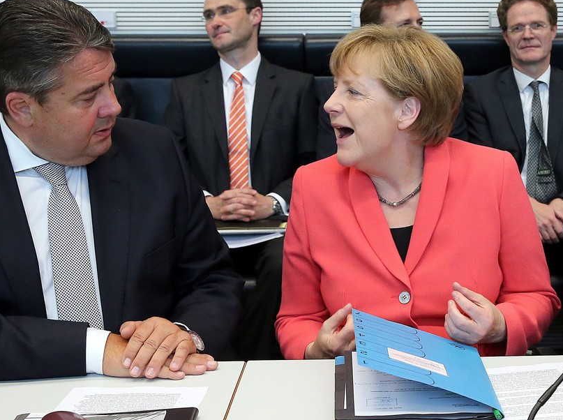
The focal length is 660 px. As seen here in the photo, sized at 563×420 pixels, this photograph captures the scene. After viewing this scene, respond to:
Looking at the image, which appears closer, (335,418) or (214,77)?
(335,418)

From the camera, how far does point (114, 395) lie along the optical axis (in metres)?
1.17

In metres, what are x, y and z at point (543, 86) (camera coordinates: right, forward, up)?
(1.24, 3.15, 0.58)

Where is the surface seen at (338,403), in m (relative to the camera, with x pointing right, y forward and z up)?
(0.09, 1.06, -0.31)

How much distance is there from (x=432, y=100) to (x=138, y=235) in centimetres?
76

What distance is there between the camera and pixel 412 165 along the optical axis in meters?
1.63

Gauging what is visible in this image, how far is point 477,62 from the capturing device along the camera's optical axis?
335cm

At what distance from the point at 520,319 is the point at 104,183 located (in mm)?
993

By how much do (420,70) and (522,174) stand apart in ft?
5.63

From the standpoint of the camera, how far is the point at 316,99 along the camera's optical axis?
327 cm

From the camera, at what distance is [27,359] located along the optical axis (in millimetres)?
1264

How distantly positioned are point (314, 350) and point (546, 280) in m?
0.58

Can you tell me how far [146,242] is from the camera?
1.56 m

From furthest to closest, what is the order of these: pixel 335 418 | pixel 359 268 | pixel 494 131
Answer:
pixel 494 131 → pixel 359 268 → pixel 335 418

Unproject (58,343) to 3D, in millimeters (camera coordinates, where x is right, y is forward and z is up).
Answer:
(-430, 1279, -257)

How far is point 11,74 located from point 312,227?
77cm

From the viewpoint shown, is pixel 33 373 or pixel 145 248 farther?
pixel 145 248

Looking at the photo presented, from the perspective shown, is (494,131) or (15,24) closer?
(15,24)

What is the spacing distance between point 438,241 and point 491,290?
17 cm

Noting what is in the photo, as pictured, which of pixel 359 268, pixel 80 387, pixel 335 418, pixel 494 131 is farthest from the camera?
pixel 494 131

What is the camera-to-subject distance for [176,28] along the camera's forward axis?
375 cm

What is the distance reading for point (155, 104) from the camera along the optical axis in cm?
342

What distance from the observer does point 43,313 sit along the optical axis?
149cm
